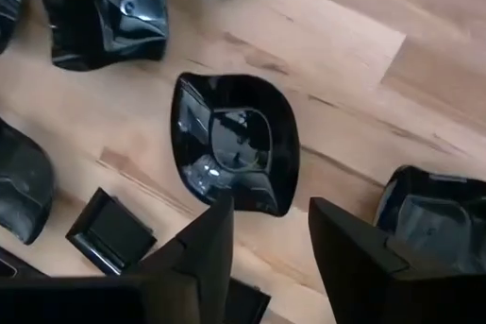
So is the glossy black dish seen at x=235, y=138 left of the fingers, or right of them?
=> Left
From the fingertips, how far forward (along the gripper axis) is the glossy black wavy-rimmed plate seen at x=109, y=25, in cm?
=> About 13.0 cm
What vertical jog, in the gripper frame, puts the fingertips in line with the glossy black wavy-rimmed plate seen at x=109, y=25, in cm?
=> 6.7 cm up
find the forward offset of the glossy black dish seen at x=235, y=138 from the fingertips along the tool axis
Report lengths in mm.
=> About 91 mm
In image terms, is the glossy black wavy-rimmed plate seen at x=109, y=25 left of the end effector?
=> Yes
